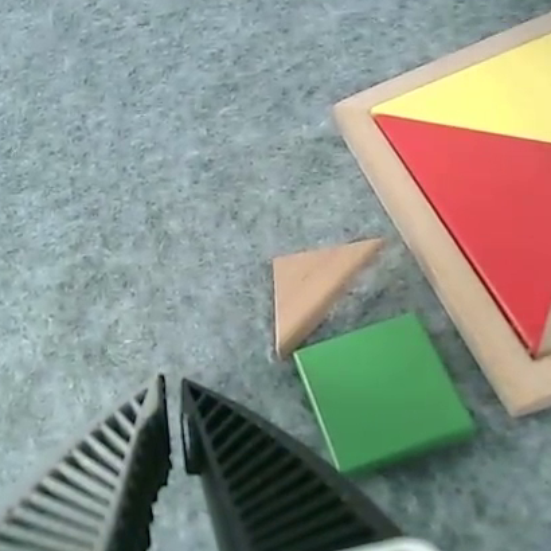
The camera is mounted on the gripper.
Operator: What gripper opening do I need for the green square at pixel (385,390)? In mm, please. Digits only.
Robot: 35
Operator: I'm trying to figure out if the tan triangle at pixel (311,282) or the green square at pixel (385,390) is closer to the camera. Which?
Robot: green square
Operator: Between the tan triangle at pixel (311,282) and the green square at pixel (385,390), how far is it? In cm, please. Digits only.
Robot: 4.1
